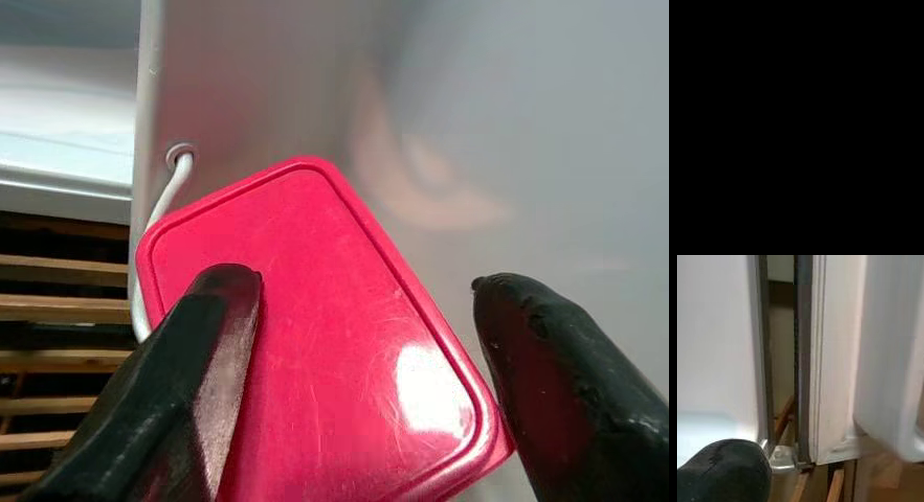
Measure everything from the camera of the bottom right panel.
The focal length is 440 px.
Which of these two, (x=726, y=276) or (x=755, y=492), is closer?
(x=755, y=492)

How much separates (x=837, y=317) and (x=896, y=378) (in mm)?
52

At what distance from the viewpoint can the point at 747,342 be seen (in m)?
0.290

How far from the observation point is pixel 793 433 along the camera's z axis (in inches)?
13.24

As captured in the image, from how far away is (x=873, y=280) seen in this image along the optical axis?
25.6 cm

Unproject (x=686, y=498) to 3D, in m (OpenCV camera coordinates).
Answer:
(-0.018, 0.019, 0.070)

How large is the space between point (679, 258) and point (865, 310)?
11.2 cm

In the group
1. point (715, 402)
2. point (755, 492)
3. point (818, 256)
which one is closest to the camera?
point (755, 492)

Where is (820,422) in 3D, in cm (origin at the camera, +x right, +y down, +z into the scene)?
(1.4, 3.2, 31.3)

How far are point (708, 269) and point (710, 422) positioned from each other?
11.2 centimetres

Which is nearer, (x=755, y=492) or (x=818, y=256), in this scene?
(x=755, y=492)

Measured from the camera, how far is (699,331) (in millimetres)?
292

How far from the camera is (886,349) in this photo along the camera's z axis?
0.263 m

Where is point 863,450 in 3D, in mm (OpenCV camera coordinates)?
(49, 55, 327)

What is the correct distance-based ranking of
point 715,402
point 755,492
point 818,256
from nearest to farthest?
1. point 755,492
2. point 818,256
3. point 715,402

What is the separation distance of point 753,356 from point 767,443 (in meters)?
0.071

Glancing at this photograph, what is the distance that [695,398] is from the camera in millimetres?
320

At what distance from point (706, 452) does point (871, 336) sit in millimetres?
198

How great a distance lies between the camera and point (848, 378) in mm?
293

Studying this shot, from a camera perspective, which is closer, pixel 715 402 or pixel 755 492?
pixel 755 492

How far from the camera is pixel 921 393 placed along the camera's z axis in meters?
0.259

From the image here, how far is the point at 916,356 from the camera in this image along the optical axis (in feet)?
0.812

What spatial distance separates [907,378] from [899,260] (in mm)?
67
